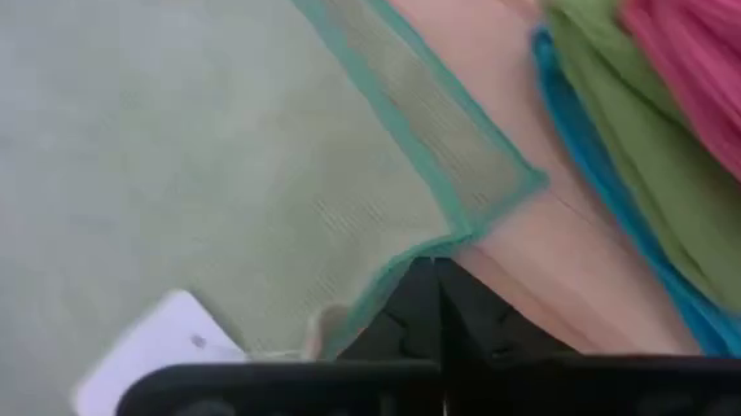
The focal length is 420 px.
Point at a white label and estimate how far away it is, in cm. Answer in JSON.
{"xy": [157, 355], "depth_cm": 14.0}
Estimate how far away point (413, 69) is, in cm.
15.3
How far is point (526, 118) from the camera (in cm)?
14.6
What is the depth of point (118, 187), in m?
0.15
